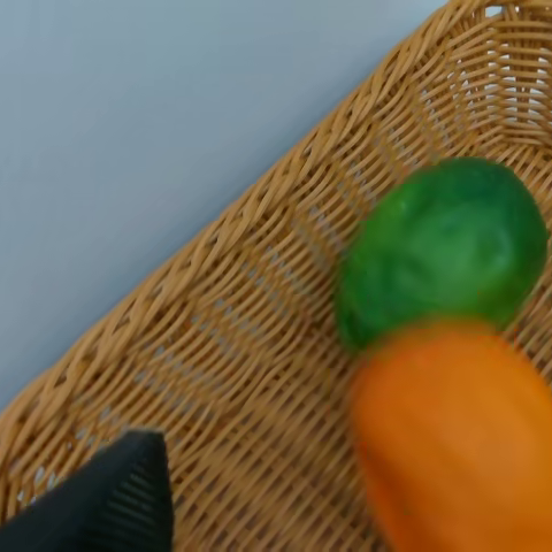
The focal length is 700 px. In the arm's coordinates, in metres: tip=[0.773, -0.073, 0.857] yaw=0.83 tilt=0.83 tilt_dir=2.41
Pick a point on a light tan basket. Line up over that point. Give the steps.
Light tan basket: pixel (220, 355)
Going straight down, the gripper lands at: (387, 523)
Error right in the image: about -0.060 m
Error up in the image: about 0.058 m
Image right, in the arm's axes = (cos(yaw), sin(yaw)) = (cos(0.83), sin(0.83)) = (0.675, 0.738)
Image up, in the arm's axes = (-sin(yaw), cos(yaw)) = (-0.738, 0.675)
Move = error right * image right + error up * image up = -0.060 * (0.675, 0.738) + 0.058 * (-0.738, 0.675) = (-0.083, -0.005) m
New position = tip + move = (0.773, -0.073) + (-0.083, -0.005) = (0.690, -0.078) m
Length of the move = sqrt((-0.083)^2 + (-0.005)^2) = 0.083 m
Already lined up (within 0.02 m)? 0.083 >= 0.02, so no
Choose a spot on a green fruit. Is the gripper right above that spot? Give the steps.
Green fruit: pixel (452, 244)
Going straight down, the gripper lands at: (387, 523)
Error right in the image: about 0.022 m
Error up in the image: about 0.078 m
Image right, in the arm's axes = (cos(yaw), sin(yaw)) = (cos(0.83), sin(0.83)) = (0.675, 0.738)
Image up, in the arm's axes = (-sin(yaw), cos(yaw)) = (-0.738, 0.675)
Move = error right * image right + error up * image up = 0.022 * (0.675, 0.738) + 0.078 * (-0.738, 0.675) = (-0.043, 0.069) m
New position = tip + move = (0.773, -0.073) + (-0.043, 0.069) = (0.730, -0.004) m
Length of the move = sqrt((-0.043)^2 + 0.069^2) = 0.081 m
Lined up (within 0.02 m)? 0.081 >= 0.02, so no
